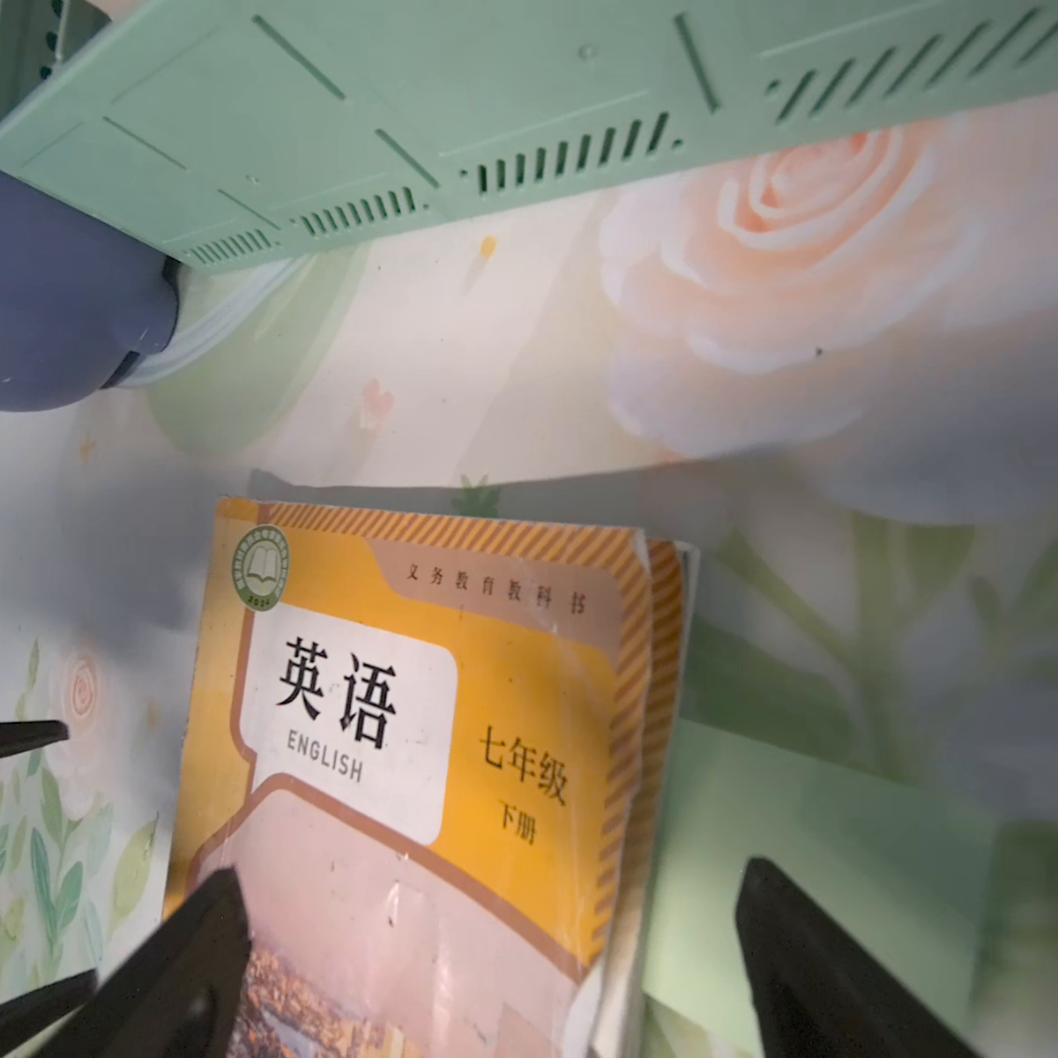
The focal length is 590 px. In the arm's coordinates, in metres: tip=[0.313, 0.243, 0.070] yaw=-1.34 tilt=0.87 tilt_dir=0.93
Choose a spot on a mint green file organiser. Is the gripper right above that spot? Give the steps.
Mint green file organiser: at (258, 130)
Where the gripper would land: (580, 827)
Gap right in the picture: about -0.073 m
Gap up in the picture: about 0.166 m
Picture right, in the arm's axes = (cos(yaw), sin(yaw)) = (cos(-1.34), sin(-1.34)) = (0.229, -0.973)
Picture up, in the arm's axes = (-sin(yaw), cos(yaw)) = (0.973, 0.229)
Move = gap right * picture right + gap up * picture up = -0.073 * (0.229, -0.973) + 0.166 * (0.973, 0.229) = (0.145, 0.109) m
Target = tip + move = (0.313, 0.243) + (0.145, 0.109) = (0.458, 0.352) m
Distance to move = sqrt(0.145^2 + 0.109^2) = 0.181 m
Lined up (within 0.02 m)? 0.181 >= 0.02, so no
